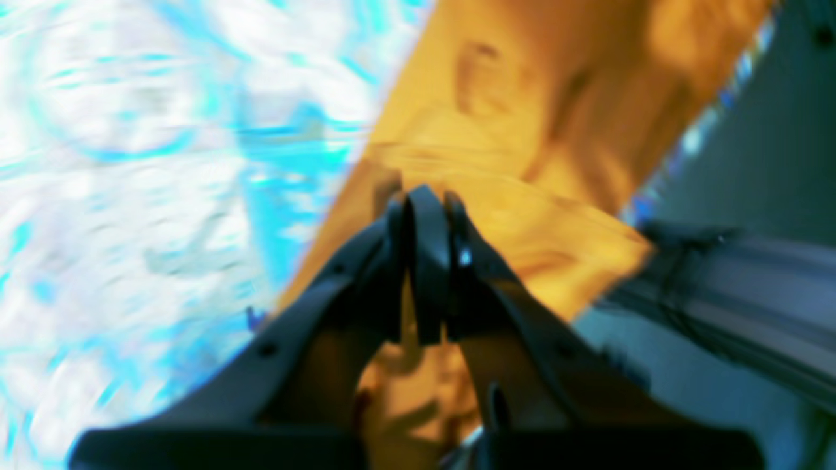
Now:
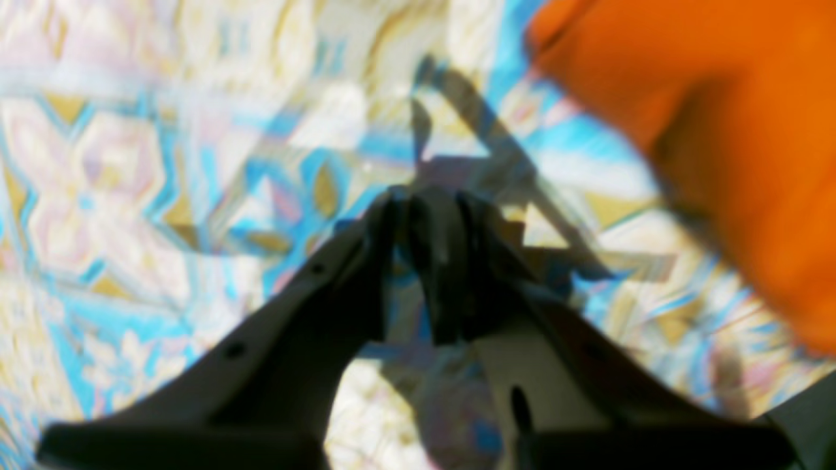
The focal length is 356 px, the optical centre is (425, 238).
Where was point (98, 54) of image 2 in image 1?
[143, 283]
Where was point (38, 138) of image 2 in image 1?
[103, 330]
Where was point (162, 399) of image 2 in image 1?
on the gripper
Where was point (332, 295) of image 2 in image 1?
on the gripper
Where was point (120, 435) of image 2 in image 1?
on the gripper
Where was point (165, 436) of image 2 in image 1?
on the gripper
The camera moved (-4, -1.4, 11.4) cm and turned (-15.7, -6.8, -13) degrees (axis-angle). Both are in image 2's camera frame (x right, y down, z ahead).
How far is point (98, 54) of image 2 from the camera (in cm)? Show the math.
Match in image 1: (143, 283)
Lens distortion: small
Without the rotation = (143, 283) rotated by (15.7, 6.8, 13) degrees = (208, 129)
Parallax in x = 208 - 98 = 110 px
Pixels from centre = 208 - 425 = -217 px
Depth = (focal length * move right - pixels from centre * move ahead) / parallax = (356 * (-4) - (-217) * 11.4) / 110 = (-1424 - (-2473.8)) / 110 = 1049.8 / 110 = 9.5 cm
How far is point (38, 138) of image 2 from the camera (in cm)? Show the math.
Match in image 1: (103, 330)
Lens distortion: too large to triangulate
Estimated depth ~ 10.5 cm
